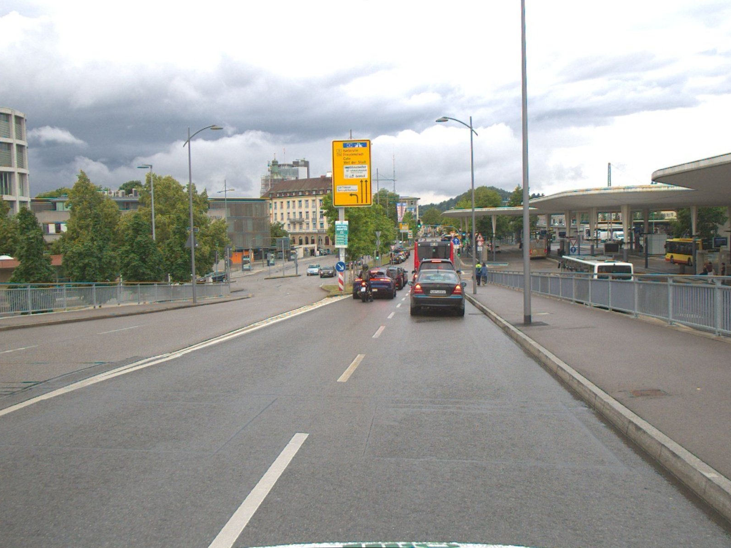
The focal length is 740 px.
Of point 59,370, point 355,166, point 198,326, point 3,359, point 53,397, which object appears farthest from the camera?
point 355,166

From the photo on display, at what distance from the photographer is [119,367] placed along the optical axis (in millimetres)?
10723

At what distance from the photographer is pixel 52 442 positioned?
6.27 meters

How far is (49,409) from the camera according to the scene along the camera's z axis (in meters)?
7.74

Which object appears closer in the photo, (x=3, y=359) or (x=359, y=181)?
(x=3, y=359)

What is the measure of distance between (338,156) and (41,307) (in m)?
20.6

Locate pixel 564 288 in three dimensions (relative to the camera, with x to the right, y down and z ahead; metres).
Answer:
(7.23, 0.49, 26.77)

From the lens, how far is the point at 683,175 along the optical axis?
30.2 meters

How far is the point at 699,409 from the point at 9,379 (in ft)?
27.3

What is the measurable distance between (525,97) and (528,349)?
19.7 feet

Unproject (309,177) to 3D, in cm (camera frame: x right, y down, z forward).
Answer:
(-321, -532, 4278)

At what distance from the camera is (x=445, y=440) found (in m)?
6.42

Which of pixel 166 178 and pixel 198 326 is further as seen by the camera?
pixel 166 178

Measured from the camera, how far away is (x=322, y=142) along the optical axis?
141 ft

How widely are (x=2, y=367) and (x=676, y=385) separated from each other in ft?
30.0

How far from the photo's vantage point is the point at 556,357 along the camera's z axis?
442 inches

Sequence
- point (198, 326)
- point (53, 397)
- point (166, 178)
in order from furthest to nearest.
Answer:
point (166, 178)
point (198, 326)
point (53, 397)

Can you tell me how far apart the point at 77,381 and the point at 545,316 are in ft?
42.0

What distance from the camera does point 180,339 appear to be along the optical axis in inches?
608

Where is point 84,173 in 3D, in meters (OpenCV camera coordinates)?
(-28.77, -9.82, 75.26)

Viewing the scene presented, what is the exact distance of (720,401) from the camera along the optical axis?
285 inches

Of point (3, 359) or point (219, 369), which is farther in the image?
point (3, 359)

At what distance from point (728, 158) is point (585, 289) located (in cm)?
655
